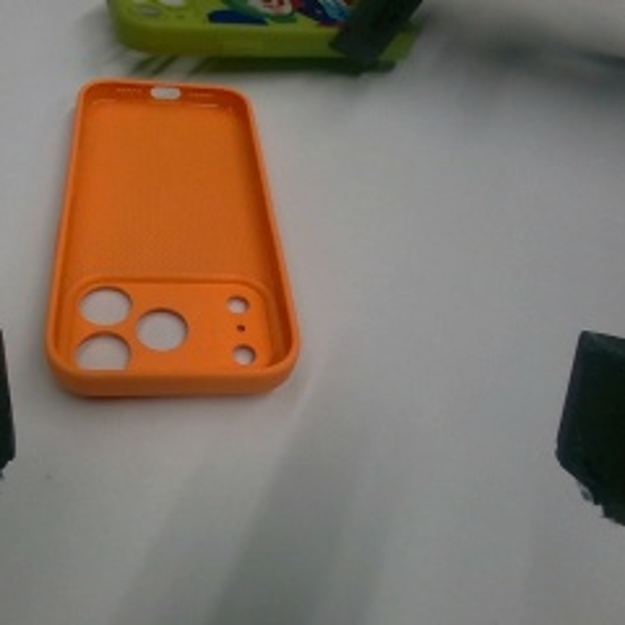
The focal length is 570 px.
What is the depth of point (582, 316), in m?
0.21
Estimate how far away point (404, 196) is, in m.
0.24
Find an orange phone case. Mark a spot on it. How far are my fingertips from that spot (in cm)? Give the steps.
Where the fingertips would meet: pixel (282, 350), depth ≈ 11.4 cm
Orange phone case: pixel (170, 235), depth ≈ 20.6 cm
Forward = object depth − fingertip depth = 20.6 − 11.4 = 9.2 cm
Right of the fingertips ≈ -3.3 cm
Down from the fingertips ≈ -3.6 cm
Straight-line distance = √(forward² + right² + down²) = √(9.2² + (-3.3)² + (-3.6)²) = 10.4 cm
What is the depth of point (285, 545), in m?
0.15
